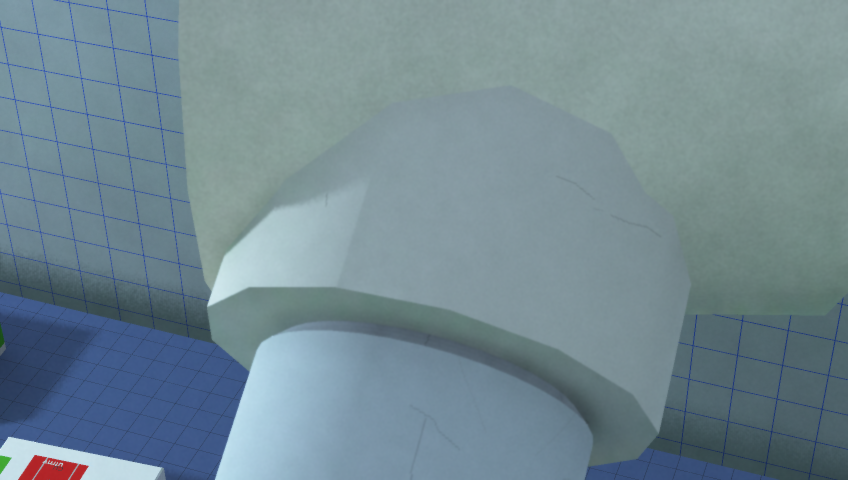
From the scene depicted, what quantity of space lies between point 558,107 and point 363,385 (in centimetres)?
5.3

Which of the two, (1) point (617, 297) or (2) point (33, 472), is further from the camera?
(2) point (33, 472)

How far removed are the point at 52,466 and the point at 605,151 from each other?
0.62 metres

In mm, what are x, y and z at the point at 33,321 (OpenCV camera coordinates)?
(-236, 49, 955)

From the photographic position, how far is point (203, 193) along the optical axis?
254mm

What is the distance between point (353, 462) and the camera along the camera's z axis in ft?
0.76

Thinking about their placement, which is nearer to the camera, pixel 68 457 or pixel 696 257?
pixel 696 257

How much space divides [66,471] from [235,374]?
0.435 feet

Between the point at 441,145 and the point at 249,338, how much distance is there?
53 mm

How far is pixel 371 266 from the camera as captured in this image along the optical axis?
235mm

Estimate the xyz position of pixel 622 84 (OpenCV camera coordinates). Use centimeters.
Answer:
(3.1, -2.4, 24.5)

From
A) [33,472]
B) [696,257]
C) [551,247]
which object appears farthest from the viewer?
[33,472]

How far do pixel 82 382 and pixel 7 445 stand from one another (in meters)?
0.09

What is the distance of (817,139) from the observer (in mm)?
247

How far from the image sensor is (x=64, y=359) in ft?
3.04

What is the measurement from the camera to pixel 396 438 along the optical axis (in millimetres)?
234

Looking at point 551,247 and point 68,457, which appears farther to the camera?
point 68,457

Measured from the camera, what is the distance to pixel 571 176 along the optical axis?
0.798 ft

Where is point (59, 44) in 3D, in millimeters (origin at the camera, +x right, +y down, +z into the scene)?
(-259, -139, 1124)

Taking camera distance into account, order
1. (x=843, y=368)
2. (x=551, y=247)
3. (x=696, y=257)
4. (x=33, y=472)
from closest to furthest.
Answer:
(x=551, y=247), (x=696, y=257), (x=33, y=472), (x=843, y=368)

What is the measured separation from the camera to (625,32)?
0.24 m

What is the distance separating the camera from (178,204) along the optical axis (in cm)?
117.3

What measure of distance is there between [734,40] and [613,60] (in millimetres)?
19
